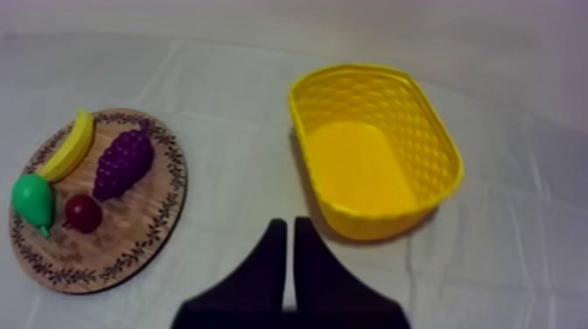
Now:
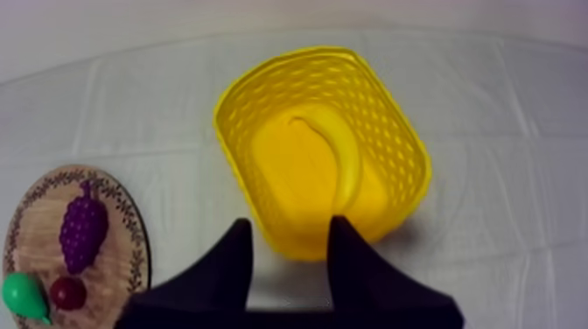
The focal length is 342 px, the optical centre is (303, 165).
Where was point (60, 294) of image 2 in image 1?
[77, 208]
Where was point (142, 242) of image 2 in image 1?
[181, 188]
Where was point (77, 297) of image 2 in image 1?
[91, 218]
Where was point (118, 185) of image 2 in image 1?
[173, 136]
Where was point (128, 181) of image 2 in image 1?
[182, 137]
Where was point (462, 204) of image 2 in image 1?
[478, 232]
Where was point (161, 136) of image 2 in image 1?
[225, 112]
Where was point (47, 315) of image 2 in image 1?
[48, 226]
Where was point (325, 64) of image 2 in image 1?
[383, 84]
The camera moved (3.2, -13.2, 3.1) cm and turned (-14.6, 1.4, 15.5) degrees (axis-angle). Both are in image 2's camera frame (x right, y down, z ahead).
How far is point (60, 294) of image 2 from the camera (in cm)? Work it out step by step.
In image 1: (77, 208)
Lens distortion: too large to triangulate
Depth: about 34.1 cm
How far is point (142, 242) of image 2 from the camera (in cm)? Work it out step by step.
In image 1: (181, 188)
Lens distortion: too large to triangulate
Depth: about 39.1 cm
